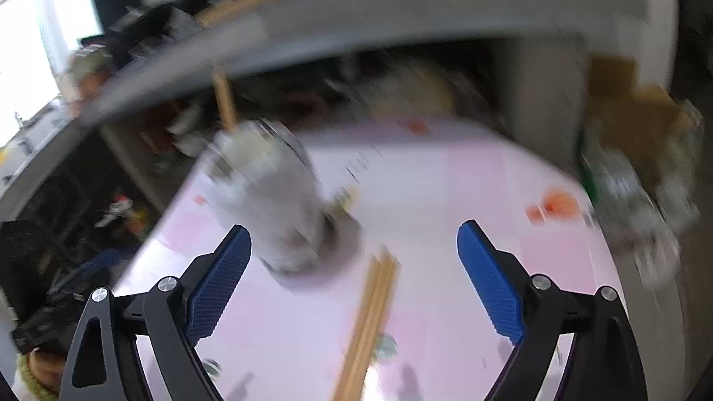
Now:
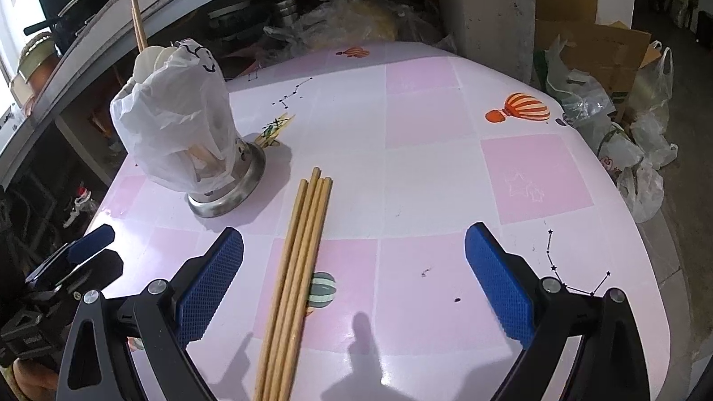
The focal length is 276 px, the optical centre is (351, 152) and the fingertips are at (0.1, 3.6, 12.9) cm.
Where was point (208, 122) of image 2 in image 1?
[300, 209]
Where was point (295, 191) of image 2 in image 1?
[364, 264]
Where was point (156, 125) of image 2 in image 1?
[256, 211]
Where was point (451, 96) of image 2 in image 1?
[500, 188]
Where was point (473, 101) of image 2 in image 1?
[517, 195]
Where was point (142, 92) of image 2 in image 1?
[248, 187]
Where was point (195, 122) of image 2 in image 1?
[290, 209]
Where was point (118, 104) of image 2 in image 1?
[217, 186]
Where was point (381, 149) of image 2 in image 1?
[441, 236]
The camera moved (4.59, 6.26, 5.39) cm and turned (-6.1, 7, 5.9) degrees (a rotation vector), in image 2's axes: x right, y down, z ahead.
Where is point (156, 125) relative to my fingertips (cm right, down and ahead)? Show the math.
In image 1: (256, 211)
Lens distortion: too large to triangulate
Depth ~ 18.4 cm
Right of the camera ~ -16.0 cm
Down from the camera ~ -2.3 cm
Offset = (right, down, depth) - fingertips = (-16.0, -2.3, 18.4) - (0.1, 3.6, 12.9) = (-16.1, -5.9, 5.5) cm
Would the fingertips close on that exact spot? no
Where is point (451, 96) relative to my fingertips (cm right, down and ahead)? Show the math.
In image 1: (500, 188)
Lens distortion: too large to triangulate
Depth ~ 31.9 cm
Right of the camera ~ 12.2 cm
Down from the camera ~ -6.9 cm
Offset = (right, down, depth) - fingertips = (12.2, -6.9, 31.9) - (0.1, 3.6, 12.9) = (12.1, -10.5, 19.0) cm
Would the fingertips close on that exact spot? no
